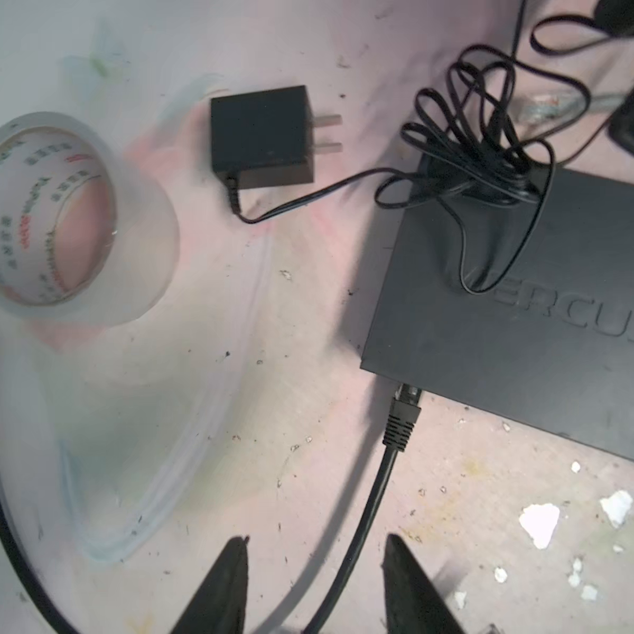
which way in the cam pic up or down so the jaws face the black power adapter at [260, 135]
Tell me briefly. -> Looks like up.
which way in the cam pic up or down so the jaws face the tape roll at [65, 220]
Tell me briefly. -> Looks like up.
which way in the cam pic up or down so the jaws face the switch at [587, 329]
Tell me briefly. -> Looks like up.
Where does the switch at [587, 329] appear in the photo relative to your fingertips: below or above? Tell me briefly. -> In the photo, the switch at [587, 329] is above the fingertips.
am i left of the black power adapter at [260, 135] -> no
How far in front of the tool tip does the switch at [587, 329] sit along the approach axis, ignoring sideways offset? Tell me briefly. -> Around 0.07 meters forward.
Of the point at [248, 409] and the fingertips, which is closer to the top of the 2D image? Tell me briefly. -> The point at [248, 409] is closer to the top edge than the fingertips.
